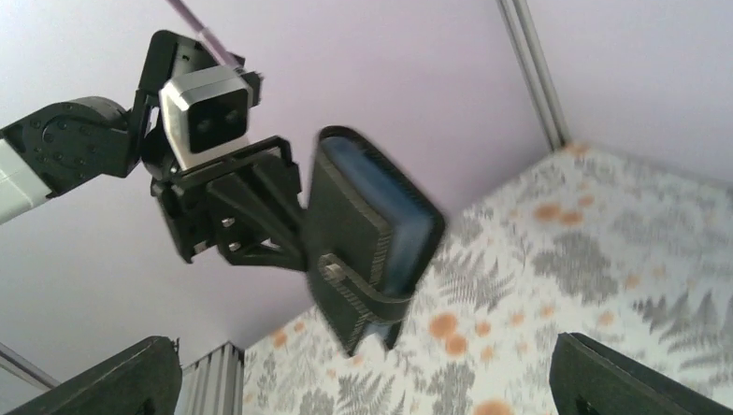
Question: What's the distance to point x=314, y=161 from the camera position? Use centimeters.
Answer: 18.9

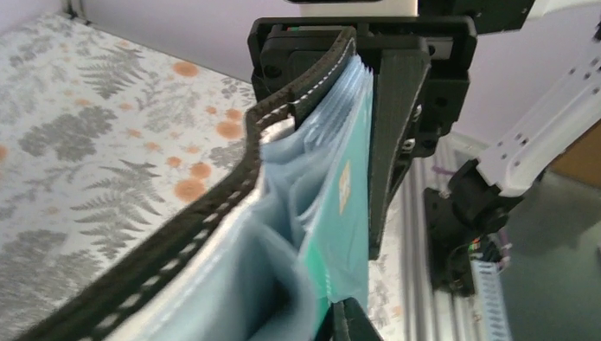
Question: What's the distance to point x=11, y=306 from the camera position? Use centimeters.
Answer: 36.9

